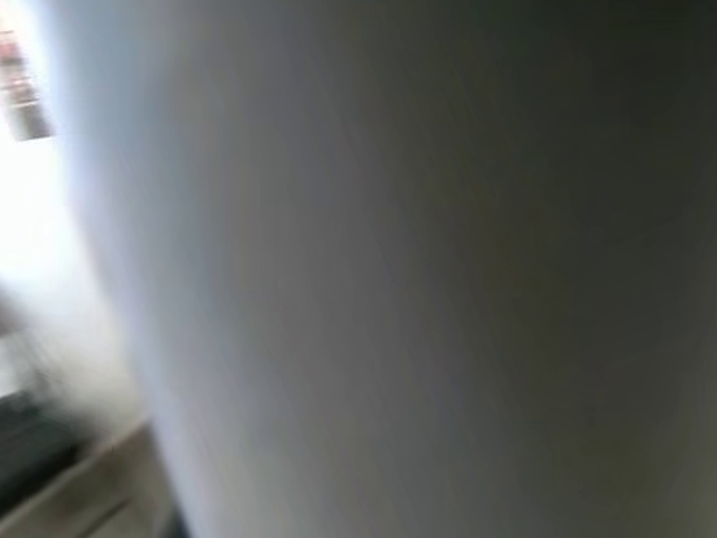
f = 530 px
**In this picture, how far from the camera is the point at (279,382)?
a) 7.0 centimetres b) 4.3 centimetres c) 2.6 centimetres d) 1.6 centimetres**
a) 7.0 centimetres

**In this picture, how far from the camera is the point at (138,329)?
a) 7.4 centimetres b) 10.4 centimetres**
a) 7.4 centimetres

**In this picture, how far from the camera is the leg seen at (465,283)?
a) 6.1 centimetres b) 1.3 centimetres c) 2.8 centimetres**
a) 6.1 centimetres

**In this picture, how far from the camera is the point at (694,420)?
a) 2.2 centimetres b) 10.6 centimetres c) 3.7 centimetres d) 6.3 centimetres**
d) 6.3 centimetres

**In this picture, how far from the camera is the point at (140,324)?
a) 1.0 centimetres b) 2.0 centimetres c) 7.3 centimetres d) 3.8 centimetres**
c) 7.3 centimetres

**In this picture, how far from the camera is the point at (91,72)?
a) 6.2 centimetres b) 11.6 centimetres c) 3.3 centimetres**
a) 6.2 centimetres

